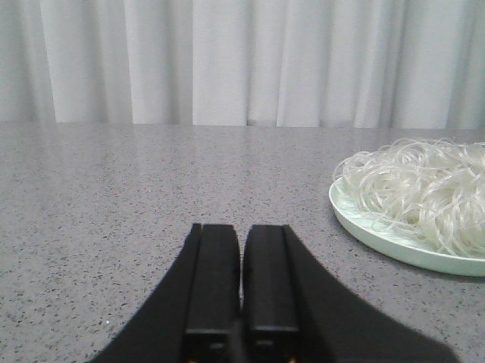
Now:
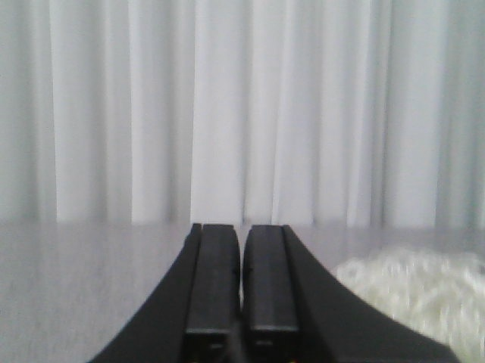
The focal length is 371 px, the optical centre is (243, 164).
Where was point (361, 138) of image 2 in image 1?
[378, 30]
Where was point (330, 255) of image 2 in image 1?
[336, 153]
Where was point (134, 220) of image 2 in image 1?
[135, 120]
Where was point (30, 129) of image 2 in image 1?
[16, 20]
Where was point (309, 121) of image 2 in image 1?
[321, 10]
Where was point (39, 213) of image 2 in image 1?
[37, 112]
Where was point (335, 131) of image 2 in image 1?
[349, 22]
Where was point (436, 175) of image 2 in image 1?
[454, 72]
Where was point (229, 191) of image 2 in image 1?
[233, 90]
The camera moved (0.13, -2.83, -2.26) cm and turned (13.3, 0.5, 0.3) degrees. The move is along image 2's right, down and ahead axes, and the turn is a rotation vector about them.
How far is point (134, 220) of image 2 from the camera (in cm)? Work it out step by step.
Match in image 1: (135, 120)
Lens distortion: small
Without the rotation = (135, 120) rotated by (-13.3, -0.5, -0.3) degrees = (131, 207)
Parallax in y = 207 - 220 = -13 px
Pixels from centre = 207 - 164 = 43 px
Depth = (focal length * move down - pixels from centre * move ahead) / parallax = (371 * (-2.83) - 43 * (-2.26)) / (-13) = (-1049.93 - (-97.18)) / (-13) = -952.75 / (-13) = 73.3 cm
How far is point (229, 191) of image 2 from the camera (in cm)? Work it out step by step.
Match in image 1: (233, 90)
Lens distortion: small
Without the rotation = (233, 90) rotated by (-13.3, -0.5, -0.3) degrees = (230, 177)
Parallax in y = 177 - 191 = -14 px
Pixels from centre = 177 - 164 = 13 px
Depth = (focal length * move down - pixels from centre * move ahead) / parallax = (371 * (-2.83) - 13 * (-2.26)) / (-14) = (-1049.93 - (-29.38)) / (-14) = -1020.55 / (-14) = 72.9 cm
